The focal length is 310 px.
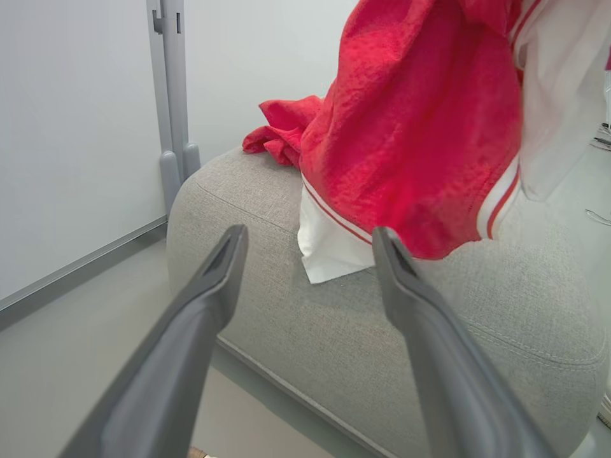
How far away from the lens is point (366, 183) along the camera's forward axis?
0.239 meters

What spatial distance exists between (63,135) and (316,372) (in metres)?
0.524

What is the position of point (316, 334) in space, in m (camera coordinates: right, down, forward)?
(0.013, 0.116, 0.346)

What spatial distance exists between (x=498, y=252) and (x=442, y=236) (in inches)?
5.74

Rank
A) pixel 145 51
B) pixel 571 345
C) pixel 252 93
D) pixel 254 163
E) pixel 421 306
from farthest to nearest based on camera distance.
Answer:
pixel 252 93 → pixel 145 51 → pixel 254 163 → pixel 571 345 → pixel 421 306

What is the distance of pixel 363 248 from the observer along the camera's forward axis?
28.1cm

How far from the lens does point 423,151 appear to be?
224mm

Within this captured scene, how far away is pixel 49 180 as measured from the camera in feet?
1.585

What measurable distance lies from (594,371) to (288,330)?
11.60 inches

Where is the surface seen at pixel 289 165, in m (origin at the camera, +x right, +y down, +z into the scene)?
(-0.020, -0.088, 0.419)

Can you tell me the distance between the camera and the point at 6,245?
465 millimetres

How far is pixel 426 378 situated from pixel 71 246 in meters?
0.681

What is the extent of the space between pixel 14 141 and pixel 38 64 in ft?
0.378

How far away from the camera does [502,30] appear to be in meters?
0.174

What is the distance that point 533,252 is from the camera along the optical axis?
345 millimetres

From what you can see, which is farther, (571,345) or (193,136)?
(193,136)

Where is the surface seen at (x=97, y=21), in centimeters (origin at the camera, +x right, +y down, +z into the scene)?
(-32.1, -32.0, 44.5)

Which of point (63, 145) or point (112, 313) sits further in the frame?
point (112, 313)

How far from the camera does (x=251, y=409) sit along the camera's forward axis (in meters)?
0.495

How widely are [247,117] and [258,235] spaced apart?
1.960ft

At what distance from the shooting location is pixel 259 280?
1.189 ft

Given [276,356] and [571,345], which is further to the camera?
[276,356]

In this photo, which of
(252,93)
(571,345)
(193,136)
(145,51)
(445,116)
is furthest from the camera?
(252,93)
